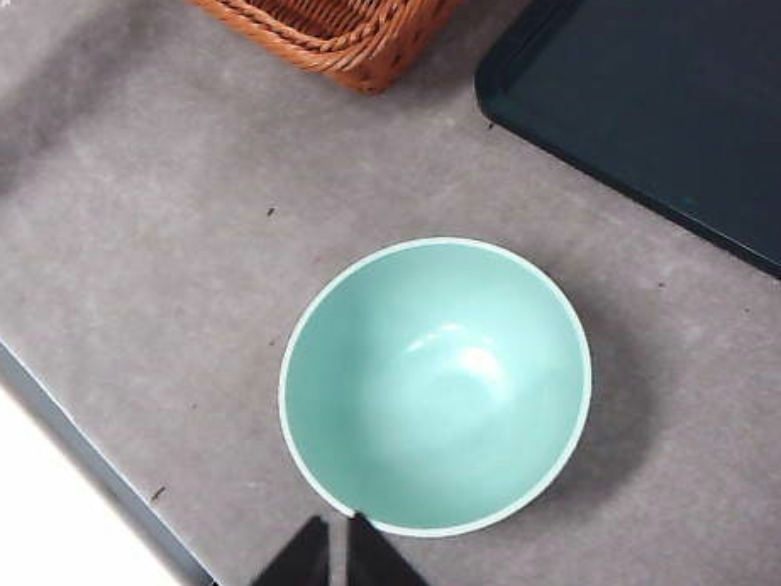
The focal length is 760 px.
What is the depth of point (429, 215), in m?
0.38
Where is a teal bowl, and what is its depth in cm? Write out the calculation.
Location: (434, 376)
Edges: (297, 326), (575, 447)
Size in the image = sqrt((575 - 297)^2 + (447 - 326)^2) = 303 px
True size: about 12.6 cm
Depth = focal length * true size / size in the image = 760 * 12.6 / 303 = 31.6 cm
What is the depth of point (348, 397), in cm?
34.9
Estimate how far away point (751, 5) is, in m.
0.36
